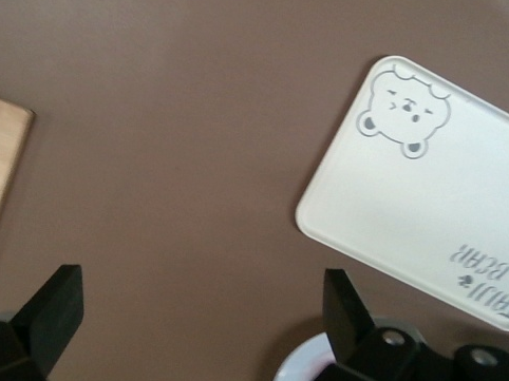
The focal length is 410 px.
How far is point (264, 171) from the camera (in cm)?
55.3
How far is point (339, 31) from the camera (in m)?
0.54
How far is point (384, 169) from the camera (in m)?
0.56
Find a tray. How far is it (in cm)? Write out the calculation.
Position in the image: (435, 189)
Edges: (407, 281), (499, 110)
Apparent size = √((499 - 407)² + (281 - 110)²) = 194 px
Actual size ≈ 26.8 cm
Depth = focal length · actual size / apparent size = 410 · 26.8 / 194 = 56.6 cm
